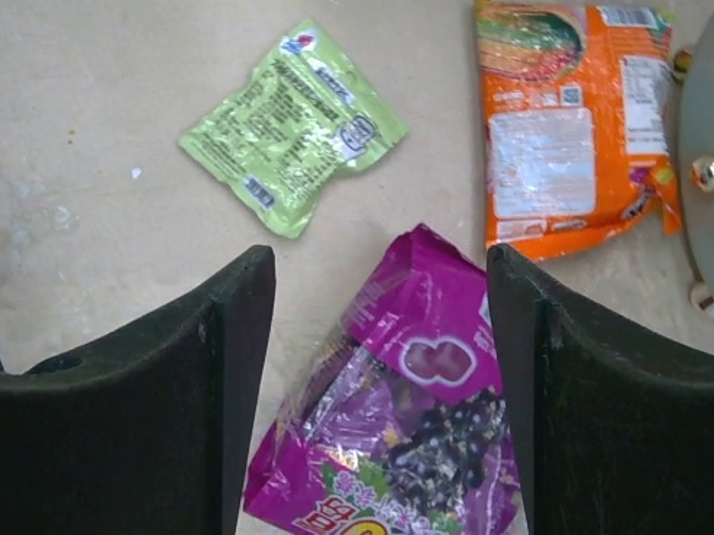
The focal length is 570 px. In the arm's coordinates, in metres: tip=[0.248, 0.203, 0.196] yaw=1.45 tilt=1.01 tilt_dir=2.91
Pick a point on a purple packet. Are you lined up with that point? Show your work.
Purple packet: pixel (390, 444)
Spot straight below the gripper: (327, 254)
Error right in the picture ≈ 0.026 m
Error up in the picture ≈ -0.091 m
Picture right, in the arm's axes = (cos(yaw), sin(yaw)) = (cos(1.45), sin(1.45)) = (0.121, 0.993)
Picture up, in the arm's axes = (-sin(yaw), cos(yaw)) = (-0.993, 0.121)
Move = error right * picture right + error up * picture up = 0.026 * (0.121, 0.993) + (-0.091) * (-0.993, 0.121) = (0.094, 0.015) m
New position = tip + move = (0.248, 0.203) + (0.094, 0.015) = (0.342, 0.218) m
Length of the move = sqrt(0.094^2 + 0.015^2) = 0.095 m
Lined up (within 0.02 m)? 0.095 >= 0.02, so no
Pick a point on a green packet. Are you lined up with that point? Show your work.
Green packet: pixel (309, 122)
Spot straight below the gripper: (327, 254)
Error right in the picture ≈ -0.012 m
Error up in the picture ≈ 0.075 m
Picture right, in the arm's axes = (cos(yaw), sin(yaw)) = (cos(1.45), sin(1.45)) = (0.121, 0.993)
Picture up, in the arm's axes = (-sin(yaw), cos(yaw)) = (-0.993, 0.121)
Move = error right * picture right + error up * picture up = -0.012 * (0.121, 0.993) + 0.075 * (-0.993, 0.121) = (-0.076, -0.003) m
New position = tip + move = (0.248, 0.203) + (-0.076, -0.003) = (0.172, 0.200) m
Length of the move = sqrt((-0.076)^2 + (-0.003)^2) = 0.076 m
Lined up (within 0.02 m)? 0.076 >= 0.02, so no
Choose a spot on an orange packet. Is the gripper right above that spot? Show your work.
Orange packet: pixel (575, 77)
Spot straight below the gripper: (327, 254)
Error right in the picture ≈ 0.142 m
Error up in the picture ≈ 0.103 m
Picture right, in the arm's axes = (cos(yaw), sin(yaw)) = (cos(1.45), sin(1.45)) = (0.121, 0.993)
Picture up, in the arm's axes = (-sin(yaw), cos(yaw)) = (-0.993, 0.121)
Move = error right * picture right + error up * picture up = 0.142 * (0.121, 0.993) + 0.103 * (-0.993, 0.121) = (-0.085, 0.153) m
New position = tip + move = (0.248, 0.203) + (-0.085, 0.153) = (0.163, 0.356) m
Length of the move = sqrt((-0.085)^2 + 0.153^2) = 0.175 m
Lined up (within 0.02 m)? 0.175 >= 0.02, so no
